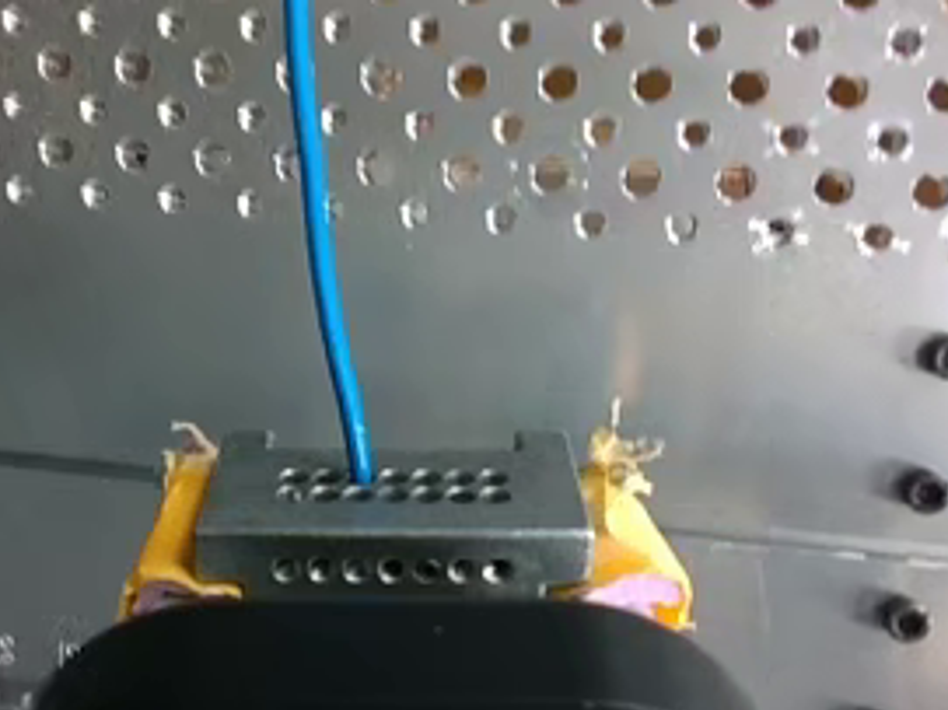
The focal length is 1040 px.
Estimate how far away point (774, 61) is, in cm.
22.3
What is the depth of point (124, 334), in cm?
26.6
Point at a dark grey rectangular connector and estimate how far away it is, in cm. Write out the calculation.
Pixel: (467, 522)
Edges: (204, 515), (585, 515)
Apparent span = 585 - 204 = 381 px
Real span ≈ 4.1 cm
Distance from the camera = focal length * real span / apparent span = 1040 * 4.1 / 381 = 11.2 cm
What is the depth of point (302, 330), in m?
0.256
